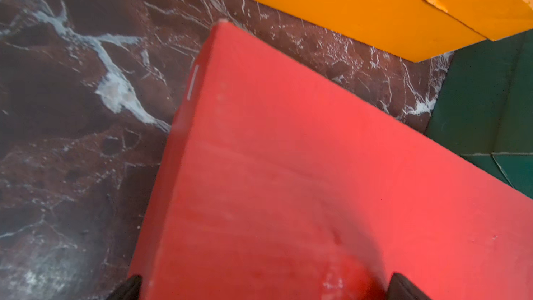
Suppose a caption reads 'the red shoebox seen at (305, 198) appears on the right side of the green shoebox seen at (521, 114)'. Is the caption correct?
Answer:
no
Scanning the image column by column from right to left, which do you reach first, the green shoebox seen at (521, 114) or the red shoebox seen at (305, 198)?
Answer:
the green shoebox
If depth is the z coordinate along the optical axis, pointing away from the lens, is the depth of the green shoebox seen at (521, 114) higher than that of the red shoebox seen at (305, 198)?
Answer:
yes
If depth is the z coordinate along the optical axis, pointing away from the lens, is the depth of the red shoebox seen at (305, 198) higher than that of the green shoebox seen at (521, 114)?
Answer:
no
